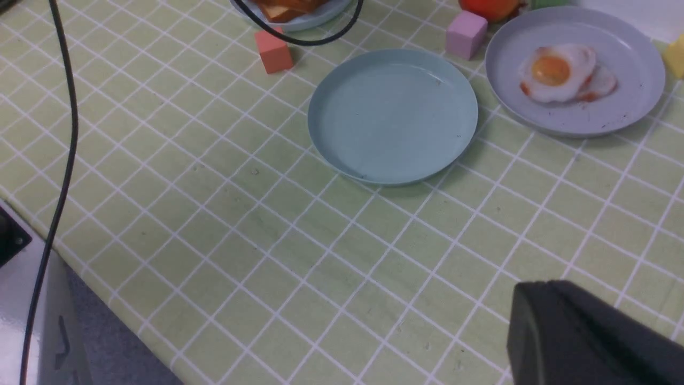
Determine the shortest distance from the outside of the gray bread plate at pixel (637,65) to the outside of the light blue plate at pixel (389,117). about 1.2 inches
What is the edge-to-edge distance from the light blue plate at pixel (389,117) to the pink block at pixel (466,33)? about 1.0 inches
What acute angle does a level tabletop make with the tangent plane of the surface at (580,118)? about 1 deg
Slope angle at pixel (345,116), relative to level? about 1 deg
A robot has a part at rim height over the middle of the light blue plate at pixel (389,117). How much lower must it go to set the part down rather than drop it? about 0.5 inches
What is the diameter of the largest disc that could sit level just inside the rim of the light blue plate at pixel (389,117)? about 6.7 inches
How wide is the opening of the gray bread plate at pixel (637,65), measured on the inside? about 6.7 inches
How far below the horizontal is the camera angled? about 59 deg
